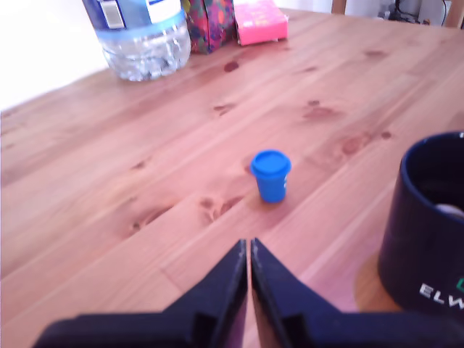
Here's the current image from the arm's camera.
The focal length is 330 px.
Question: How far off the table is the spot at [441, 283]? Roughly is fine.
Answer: 2 in

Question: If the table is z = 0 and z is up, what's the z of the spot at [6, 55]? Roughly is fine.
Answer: 3 in

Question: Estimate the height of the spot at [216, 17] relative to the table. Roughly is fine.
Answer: 2 in

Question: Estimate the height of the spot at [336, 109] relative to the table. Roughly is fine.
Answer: 0 in

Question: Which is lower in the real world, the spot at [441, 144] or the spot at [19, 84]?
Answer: The spot at [19, 84]

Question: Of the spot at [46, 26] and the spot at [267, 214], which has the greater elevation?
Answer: The spot at [46, 26]

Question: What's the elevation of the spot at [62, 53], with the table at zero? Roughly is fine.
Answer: 2 in

